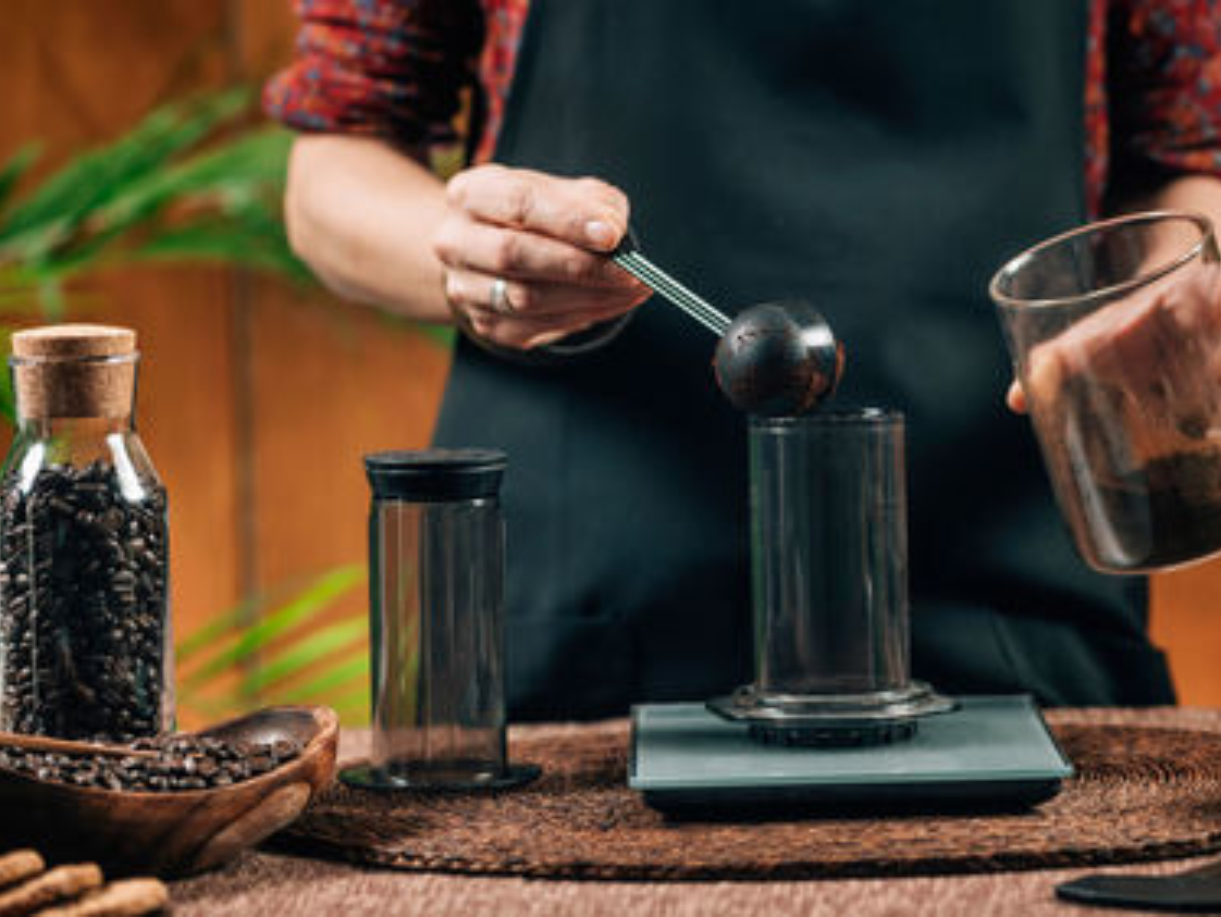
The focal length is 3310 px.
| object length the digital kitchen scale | 0.17 metres |
